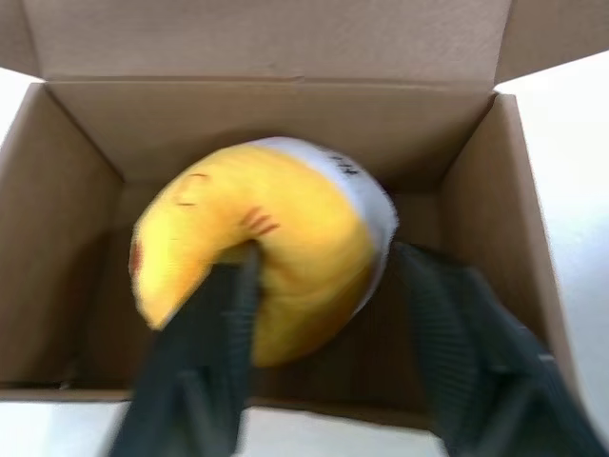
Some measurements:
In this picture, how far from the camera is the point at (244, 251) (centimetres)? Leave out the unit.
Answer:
9.6
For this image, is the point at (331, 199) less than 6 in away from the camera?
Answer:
yep
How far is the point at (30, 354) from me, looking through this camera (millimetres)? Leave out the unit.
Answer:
113
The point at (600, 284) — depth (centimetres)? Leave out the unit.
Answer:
13.8
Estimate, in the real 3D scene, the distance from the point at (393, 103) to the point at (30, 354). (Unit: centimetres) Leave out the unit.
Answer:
13.7
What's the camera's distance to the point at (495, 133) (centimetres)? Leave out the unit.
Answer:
11.4
